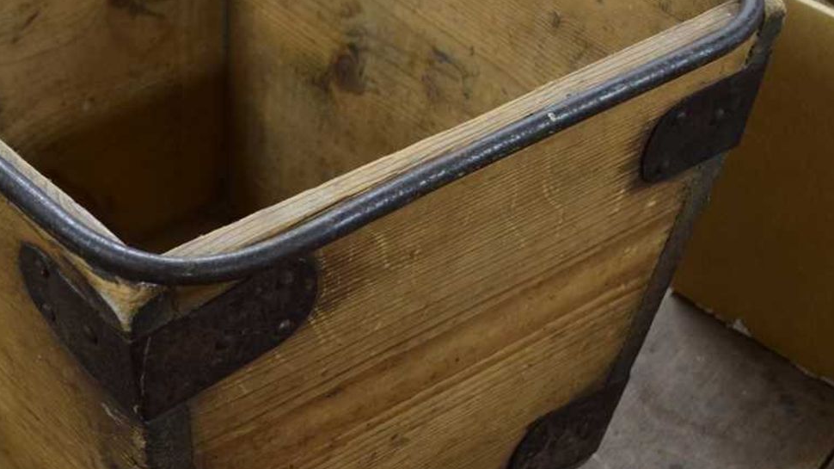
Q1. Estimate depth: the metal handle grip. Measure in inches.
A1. Depth: 38.5 in.

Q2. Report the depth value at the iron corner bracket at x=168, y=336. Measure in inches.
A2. About 37.7 in.

